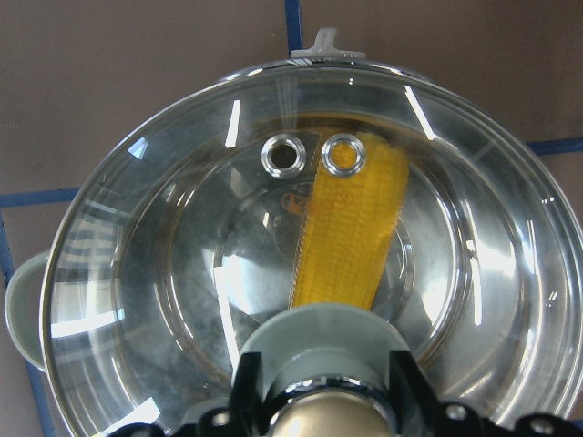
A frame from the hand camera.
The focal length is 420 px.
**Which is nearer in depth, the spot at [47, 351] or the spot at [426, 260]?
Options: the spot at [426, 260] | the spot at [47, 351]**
the spot at [47, 351]

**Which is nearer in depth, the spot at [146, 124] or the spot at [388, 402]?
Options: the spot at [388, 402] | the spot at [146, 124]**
the spot at [388, 402]

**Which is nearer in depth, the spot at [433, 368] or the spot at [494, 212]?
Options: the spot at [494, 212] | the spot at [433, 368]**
the spot at [494, 212]

